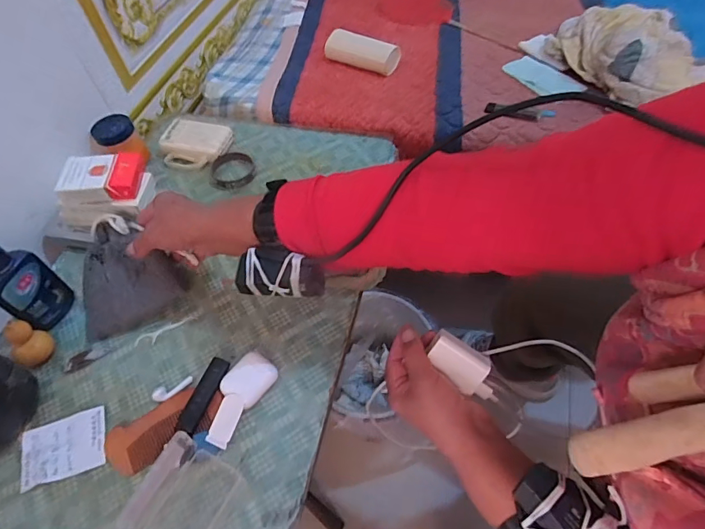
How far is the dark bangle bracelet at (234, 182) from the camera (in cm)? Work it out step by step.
Opposite edges: (209, 170), (256, 170)
Real size ≈ 6.7 cm
Apparent size = 256 − 209 = 47 px
Focal length ≈ 450 px
Depth = focal length × real size / apparent size = 450 × 6.7 / 47 = 64.1 cm
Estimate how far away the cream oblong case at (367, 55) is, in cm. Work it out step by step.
Opposite edges: (325, 41), (399, 63)
Real size ≈ 13.3 cm
Apparent size = √((399 − 325)² + (63 − 41)²) = 77 px
Depth = focal length × real size / apparent size = 450 × 13.3 / 77 = 77.7 cm
